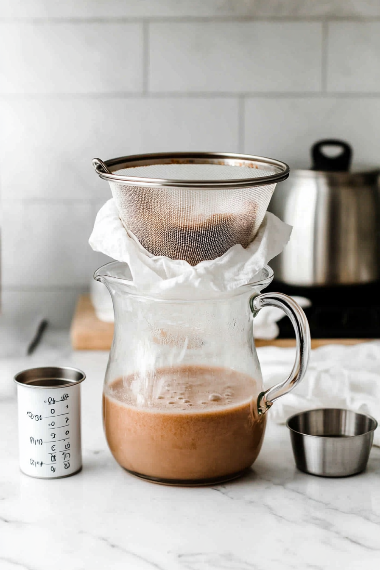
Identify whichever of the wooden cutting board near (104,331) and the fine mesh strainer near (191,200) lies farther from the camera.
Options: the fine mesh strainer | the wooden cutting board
the wooden cutting board
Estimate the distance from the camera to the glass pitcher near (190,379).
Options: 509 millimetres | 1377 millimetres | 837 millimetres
837 millimetres
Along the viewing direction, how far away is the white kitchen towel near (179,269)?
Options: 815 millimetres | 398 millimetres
815 millimetres
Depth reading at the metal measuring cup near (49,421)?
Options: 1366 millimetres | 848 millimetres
848 millimetres
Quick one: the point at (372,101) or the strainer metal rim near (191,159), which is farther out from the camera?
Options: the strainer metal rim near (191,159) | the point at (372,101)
the point at (372,101)
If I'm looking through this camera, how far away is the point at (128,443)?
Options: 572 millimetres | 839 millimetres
839 millimetres
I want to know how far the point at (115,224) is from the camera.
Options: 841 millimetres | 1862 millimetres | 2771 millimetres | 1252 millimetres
841 millimetres
